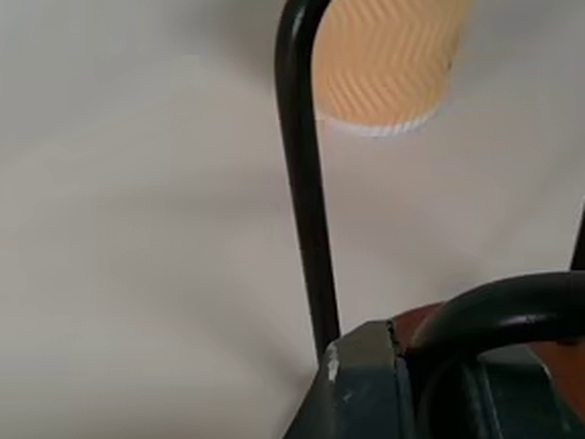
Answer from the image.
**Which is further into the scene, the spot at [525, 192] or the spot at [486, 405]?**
the spot at [525, 192]

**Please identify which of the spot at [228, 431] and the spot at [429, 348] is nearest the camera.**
the spot at [429, 348]

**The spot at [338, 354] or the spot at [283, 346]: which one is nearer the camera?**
the spot at [338, 354]

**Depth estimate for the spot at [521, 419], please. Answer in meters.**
about 0.070 metres

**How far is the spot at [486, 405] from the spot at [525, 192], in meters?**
about 0.213 metres

